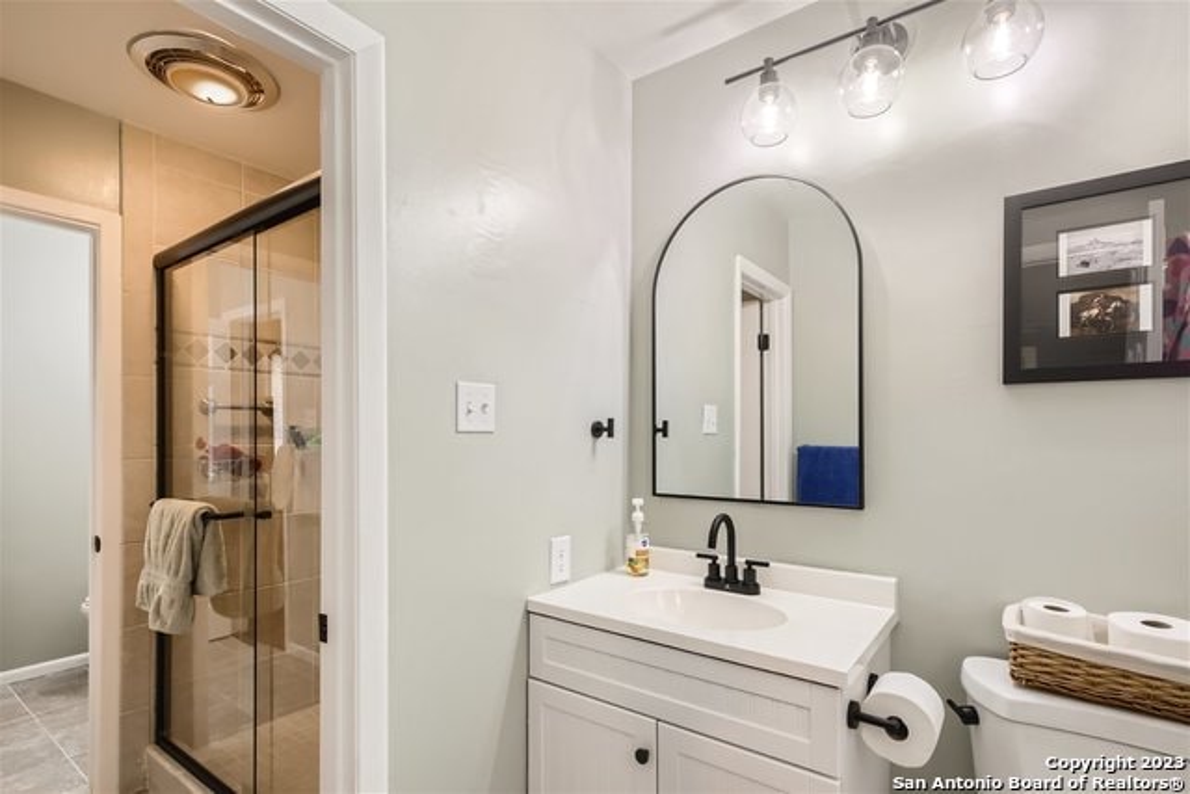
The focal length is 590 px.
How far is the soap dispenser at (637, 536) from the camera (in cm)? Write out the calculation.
Edge pixels: (635, 497), (638, 576)
Real size ≈ 24.0 cm
Size in the image = sqrt((638 - 635)^2 + (576 - 497)^2) = 79 px
Depth = focal length * real size / size in the image = 590 * 24.0 / 79 = 179.2 cm
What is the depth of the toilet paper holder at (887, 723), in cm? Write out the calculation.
Edge pixels: (870, 674), (904, 739)
Real size ≈ 14.0 cm
Size in the image = sqrt((904 - 870)^2 + (739 - 674)^2) = 73 px
Depth = focal length * real size / size in the image = 590 * 14.0 / 73 = 113.2 cm
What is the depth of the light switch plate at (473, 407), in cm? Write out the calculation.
Edge pixels: (476, 382), (476, 433)
Real size ≈ 12.3 cm
Size in the image = 433 - 382 = 51 px
Depth = focal length * real size / size in the image = 590 * 12.3 / 51 = 142.3 cm
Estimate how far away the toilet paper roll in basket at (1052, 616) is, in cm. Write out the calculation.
Edge pixels: (1019, 609), (1092, 623)
Real size ≈ 14.7 cm
Size in the image = sqrt((1092 - 1019)^2 + (623 - 609)^2) = 74 px
Depth = focal length * real size / size in the image = 590 * 14.7 / 74 = 117.2 cm
